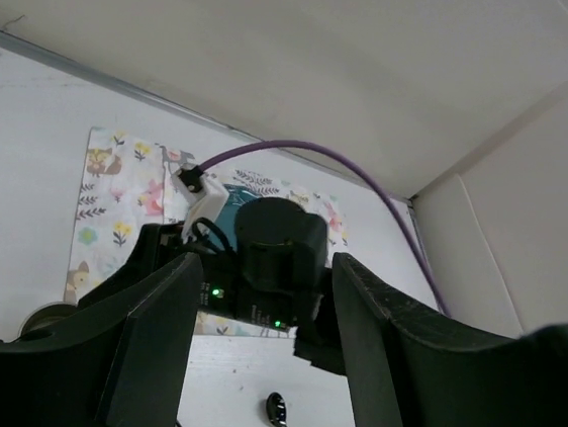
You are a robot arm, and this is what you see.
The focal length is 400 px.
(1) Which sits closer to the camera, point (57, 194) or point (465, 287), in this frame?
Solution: Closer: point (57, 194)
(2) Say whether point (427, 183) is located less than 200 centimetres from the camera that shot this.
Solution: Yes
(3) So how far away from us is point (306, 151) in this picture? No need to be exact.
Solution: It's about 98 centimetres away.
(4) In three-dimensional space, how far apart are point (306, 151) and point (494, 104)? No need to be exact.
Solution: About 45 centimetres.
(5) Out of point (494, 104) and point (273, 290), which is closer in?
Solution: Point (273, 290).
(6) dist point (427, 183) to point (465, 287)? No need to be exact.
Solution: Looks like 32 centimetres.
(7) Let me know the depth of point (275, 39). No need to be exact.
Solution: Close to 73 centimetres.
